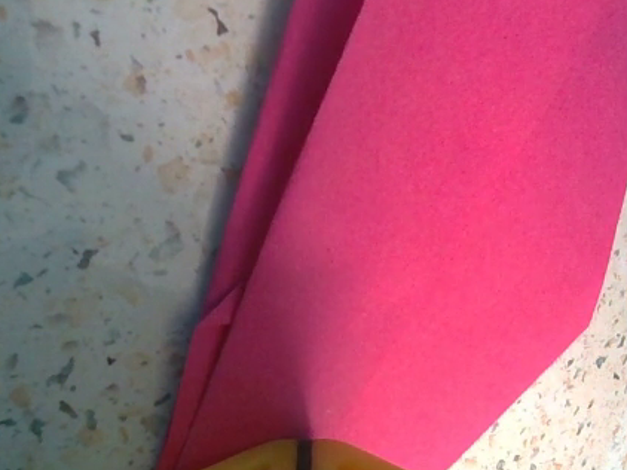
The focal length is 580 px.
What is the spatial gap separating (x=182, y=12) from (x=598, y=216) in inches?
3.98

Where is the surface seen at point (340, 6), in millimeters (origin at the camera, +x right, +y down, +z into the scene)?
(4, -30, 77)

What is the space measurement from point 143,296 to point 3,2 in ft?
0.117

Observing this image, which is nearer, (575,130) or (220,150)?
(220,150)

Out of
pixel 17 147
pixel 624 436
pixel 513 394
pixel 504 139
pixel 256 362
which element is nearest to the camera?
pixel 17 147

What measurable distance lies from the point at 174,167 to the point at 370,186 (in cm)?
3.0

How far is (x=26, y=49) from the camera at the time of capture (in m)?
0.059

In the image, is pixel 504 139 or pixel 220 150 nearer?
pixel 220 150

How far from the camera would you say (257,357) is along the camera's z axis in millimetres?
82

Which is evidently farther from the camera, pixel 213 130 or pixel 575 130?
pixel 575 130

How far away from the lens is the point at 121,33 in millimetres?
64

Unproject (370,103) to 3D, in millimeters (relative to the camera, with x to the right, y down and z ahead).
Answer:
(8, -18, 82)

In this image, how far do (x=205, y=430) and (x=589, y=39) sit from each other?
97 millimetres

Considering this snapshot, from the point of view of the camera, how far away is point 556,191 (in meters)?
0.116

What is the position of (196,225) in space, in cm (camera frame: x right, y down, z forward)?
(-1.5, -0.1, 7.4)

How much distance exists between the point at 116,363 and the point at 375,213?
0.043 metres

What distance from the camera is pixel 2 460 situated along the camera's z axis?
66 mm

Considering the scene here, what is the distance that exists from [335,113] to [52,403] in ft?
0.169

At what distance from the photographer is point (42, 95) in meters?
0.061

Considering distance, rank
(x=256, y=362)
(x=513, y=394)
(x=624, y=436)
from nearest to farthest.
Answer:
1. (x=256, y=362)
2. (x=513, y=394)
3. (x=624, y=436)

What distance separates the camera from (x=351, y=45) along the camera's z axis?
0.078 metres

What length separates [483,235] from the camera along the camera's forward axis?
0.346 ft

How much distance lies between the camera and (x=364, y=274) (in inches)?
3.53
